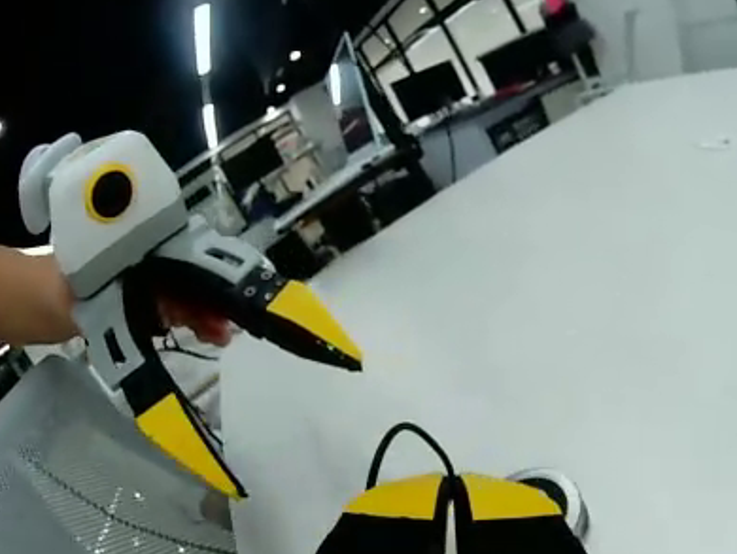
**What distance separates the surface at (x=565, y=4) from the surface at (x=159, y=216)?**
They're about 237.4 centimetres apart.

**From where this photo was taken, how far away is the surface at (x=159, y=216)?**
Roughly 18.7 centimetres from the viewpoint.

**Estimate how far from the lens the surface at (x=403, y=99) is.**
233.0 centimetres.

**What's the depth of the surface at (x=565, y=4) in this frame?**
Roughly 164.0 centimetres from the viewpoint.

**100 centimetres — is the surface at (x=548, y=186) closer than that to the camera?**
yes

